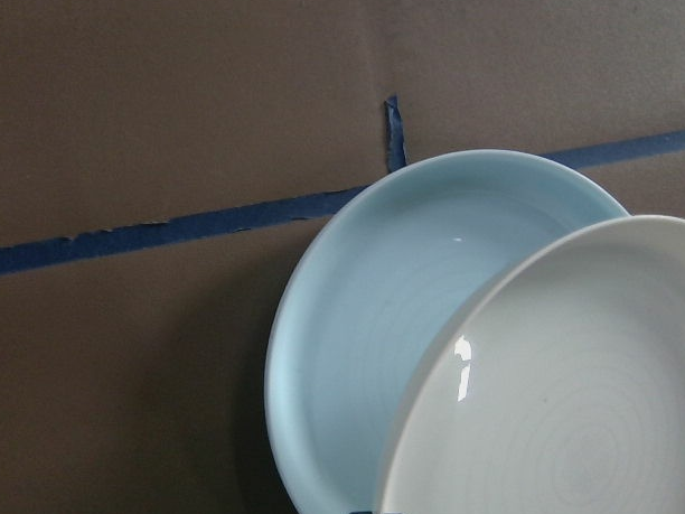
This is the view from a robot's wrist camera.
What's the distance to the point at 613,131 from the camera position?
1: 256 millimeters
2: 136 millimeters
1
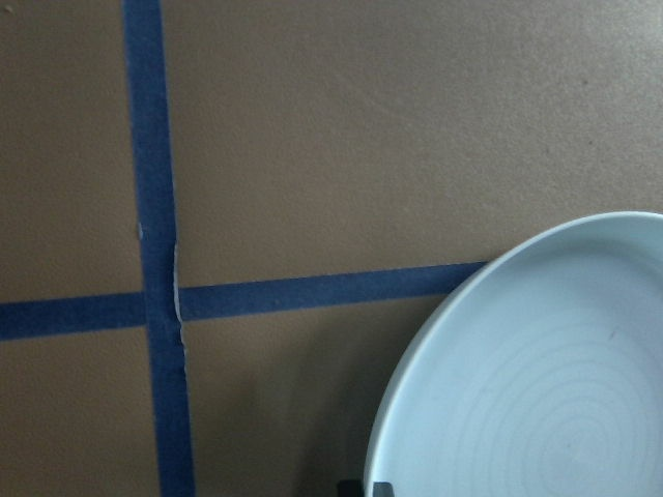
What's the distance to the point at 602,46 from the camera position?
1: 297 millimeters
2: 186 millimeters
2
